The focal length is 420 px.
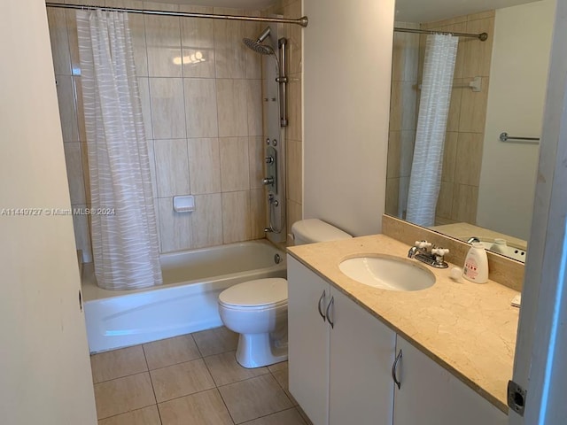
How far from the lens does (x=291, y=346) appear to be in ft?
6.60

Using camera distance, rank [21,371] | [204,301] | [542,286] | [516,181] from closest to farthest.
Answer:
[542,286]
[21,371]
[516,181]
[204,301]

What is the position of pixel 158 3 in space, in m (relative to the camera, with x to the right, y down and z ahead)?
(-0.94, -1.56, 3.14)

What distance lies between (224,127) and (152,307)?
1542mm

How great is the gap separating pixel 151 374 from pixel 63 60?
2.17 metres

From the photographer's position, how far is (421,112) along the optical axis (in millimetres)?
1928

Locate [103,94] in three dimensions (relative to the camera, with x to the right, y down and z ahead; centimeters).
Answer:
(-109, -71, 254)

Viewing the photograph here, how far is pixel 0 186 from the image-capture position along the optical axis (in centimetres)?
69

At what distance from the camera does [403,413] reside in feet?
4.11

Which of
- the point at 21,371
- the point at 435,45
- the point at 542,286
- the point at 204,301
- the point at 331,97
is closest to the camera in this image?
the point at 542,286

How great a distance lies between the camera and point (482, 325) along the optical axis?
1239 mm

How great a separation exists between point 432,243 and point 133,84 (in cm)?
202

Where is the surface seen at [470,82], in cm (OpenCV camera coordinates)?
(72, -50, 162)

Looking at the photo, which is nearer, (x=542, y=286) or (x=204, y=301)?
(x=542, y=286)

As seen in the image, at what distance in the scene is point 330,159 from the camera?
2555 millimetres

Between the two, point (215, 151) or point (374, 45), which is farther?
point (215, 151)

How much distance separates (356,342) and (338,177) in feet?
3.99

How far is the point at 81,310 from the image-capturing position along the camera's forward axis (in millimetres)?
1344

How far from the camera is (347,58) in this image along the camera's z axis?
2285mm

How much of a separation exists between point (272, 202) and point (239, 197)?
0.35 metres

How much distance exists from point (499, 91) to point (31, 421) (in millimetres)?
1643

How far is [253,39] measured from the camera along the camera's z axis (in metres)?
3.38

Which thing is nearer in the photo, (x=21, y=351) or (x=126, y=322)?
(x=21, y=351)
